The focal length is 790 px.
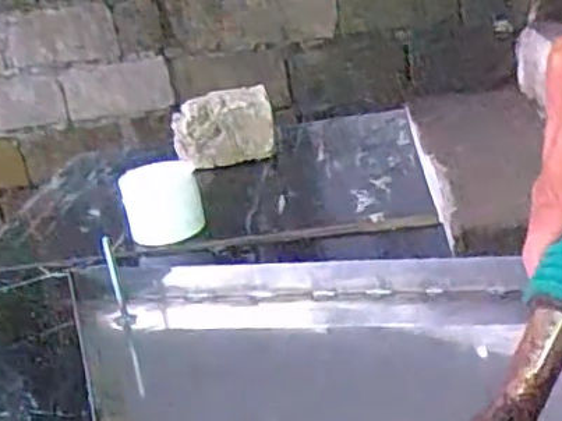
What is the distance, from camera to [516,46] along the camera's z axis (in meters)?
2.673

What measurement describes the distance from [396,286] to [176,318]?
6.37 inches

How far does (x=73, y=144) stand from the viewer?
2.837m

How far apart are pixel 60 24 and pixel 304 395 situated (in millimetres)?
2392

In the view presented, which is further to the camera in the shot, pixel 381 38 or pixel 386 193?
pixel 381 38

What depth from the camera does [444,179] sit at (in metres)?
1.980

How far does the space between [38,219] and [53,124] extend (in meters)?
2.127

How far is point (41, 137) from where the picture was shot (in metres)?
2.826

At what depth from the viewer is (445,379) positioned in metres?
0.475

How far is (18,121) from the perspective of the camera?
9.235ft

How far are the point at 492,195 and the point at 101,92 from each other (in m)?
1.444

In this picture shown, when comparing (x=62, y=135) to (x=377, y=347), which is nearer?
(x=377, y=347)

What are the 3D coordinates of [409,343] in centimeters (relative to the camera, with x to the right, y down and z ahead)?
(8.3, 8.7, 51.0)

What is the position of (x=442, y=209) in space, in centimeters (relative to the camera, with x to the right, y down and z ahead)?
(38.7, -0.2, 187.4)

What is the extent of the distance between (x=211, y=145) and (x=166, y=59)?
198.6 cm

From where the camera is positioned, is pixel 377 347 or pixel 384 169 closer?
pixel 377 347

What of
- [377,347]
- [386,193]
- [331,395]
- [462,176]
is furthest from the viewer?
[462,176]

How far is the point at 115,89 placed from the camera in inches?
109.39

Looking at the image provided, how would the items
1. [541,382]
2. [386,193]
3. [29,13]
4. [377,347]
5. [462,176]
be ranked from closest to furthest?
1. [541,382]
2. [377,347]
3. [386,193]
4. [462,176]
5. [29,13]

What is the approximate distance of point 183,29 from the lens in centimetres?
267.1

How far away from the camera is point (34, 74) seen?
8.962 feet

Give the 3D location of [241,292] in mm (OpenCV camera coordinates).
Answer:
(-28, 58, 559)

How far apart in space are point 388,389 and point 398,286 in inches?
3.32
